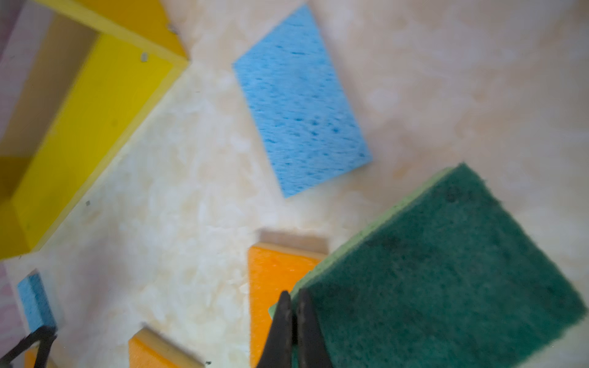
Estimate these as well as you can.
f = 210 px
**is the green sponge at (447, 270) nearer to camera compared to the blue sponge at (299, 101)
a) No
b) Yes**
b

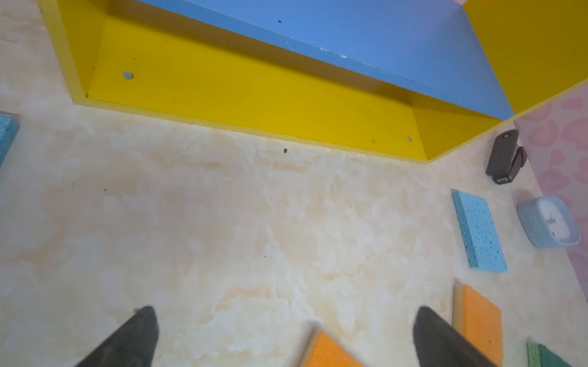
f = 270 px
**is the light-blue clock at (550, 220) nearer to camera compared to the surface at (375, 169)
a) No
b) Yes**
a

